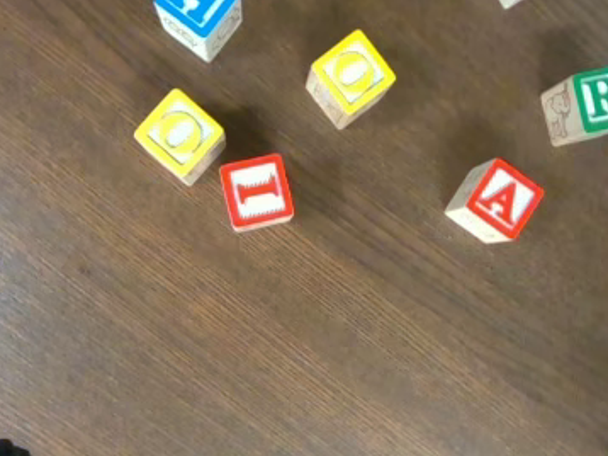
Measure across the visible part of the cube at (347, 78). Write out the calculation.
Physical span ≈ 3.2 cm
Edges: (328, 53), (370, 106)
Span in pixels = √((370 - 328)² + (106 - 53)²) = 68 px
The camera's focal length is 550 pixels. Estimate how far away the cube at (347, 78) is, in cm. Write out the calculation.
Distance = focal length × physical span / span in pixels = 550 × 3.2 / 68 = 25.9 cm
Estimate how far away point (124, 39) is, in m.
0.282
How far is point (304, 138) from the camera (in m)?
0.290
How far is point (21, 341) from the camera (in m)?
0.278
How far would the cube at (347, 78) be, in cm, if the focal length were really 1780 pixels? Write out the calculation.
Distance = focal length × physical span / span in pixels = 1780 × 3.2 / 68 = 83.8 cm
